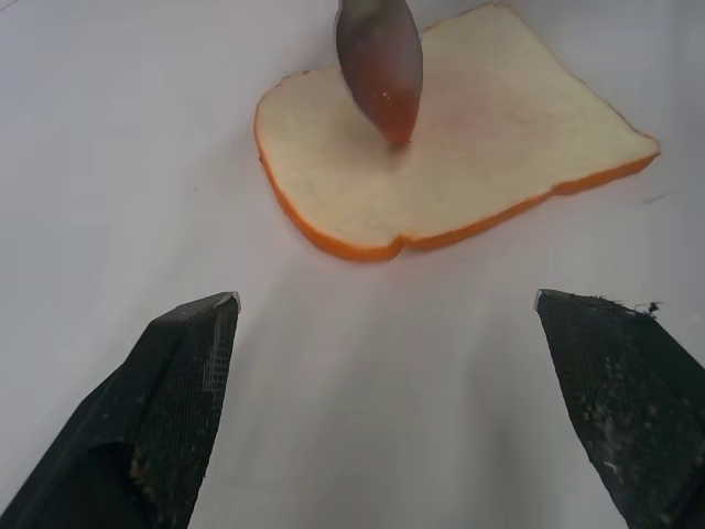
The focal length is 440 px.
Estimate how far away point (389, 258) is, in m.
0.157
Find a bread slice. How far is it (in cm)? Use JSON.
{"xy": [463, 144], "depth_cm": 17.3}
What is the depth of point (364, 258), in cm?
15.6
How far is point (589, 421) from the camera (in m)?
0.079
